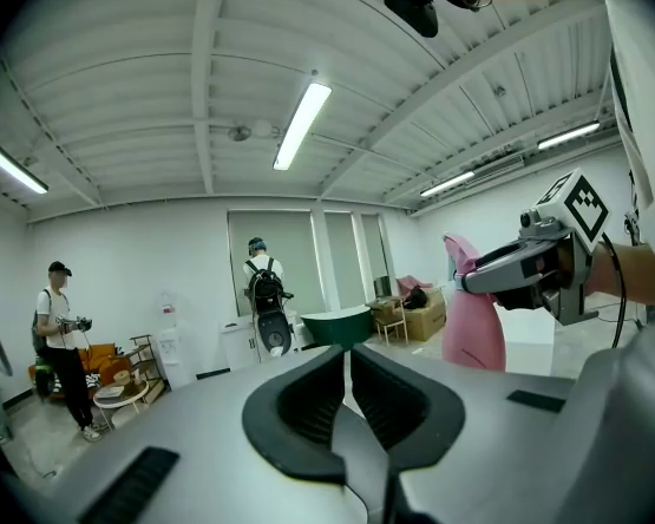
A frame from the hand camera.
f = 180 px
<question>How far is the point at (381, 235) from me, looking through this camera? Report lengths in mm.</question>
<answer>about 4286 mm</answer>
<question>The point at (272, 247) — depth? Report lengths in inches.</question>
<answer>about 121.3 in</answer>
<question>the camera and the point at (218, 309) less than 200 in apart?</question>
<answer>yes</answer>
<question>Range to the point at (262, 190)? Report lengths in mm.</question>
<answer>about 2783 mm</answer>
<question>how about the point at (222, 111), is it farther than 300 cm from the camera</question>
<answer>no</answer>
